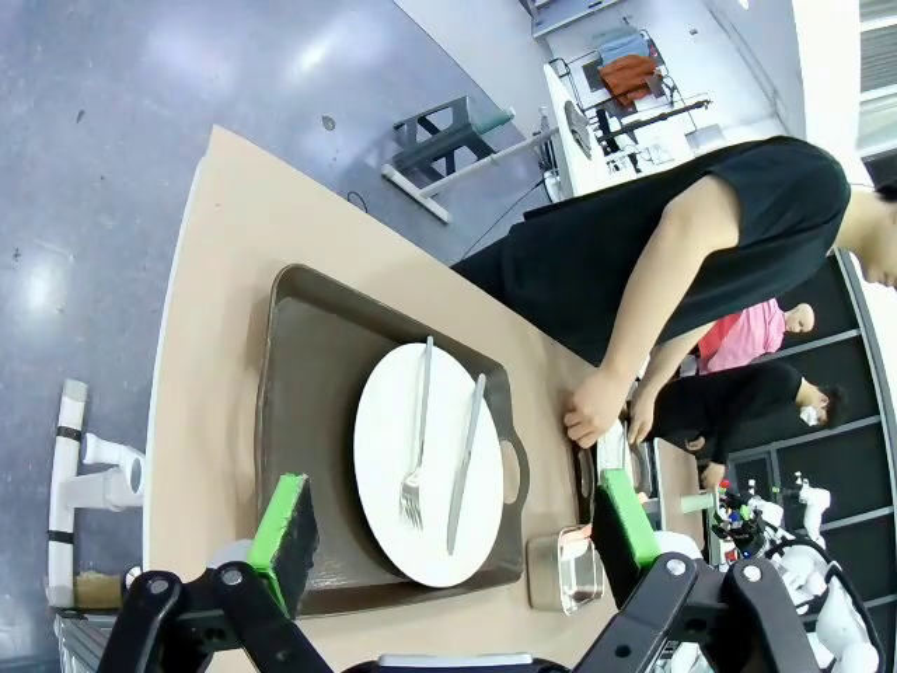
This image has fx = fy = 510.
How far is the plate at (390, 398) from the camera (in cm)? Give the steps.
Actual span ~ 25.3 cm
Edges: (413, 343), (442, 587)
Span in the image = sqrt((442 - 413)**2 + (587 - 343)**2) = 246 px
Distance from the camera = focal length * actual span / span in the image = 510 * 25.3 / 246 = 52.5 cm
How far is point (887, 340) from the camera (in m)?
2.79
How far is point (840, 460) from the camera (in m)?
3.02
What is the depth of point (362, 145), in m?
2.07
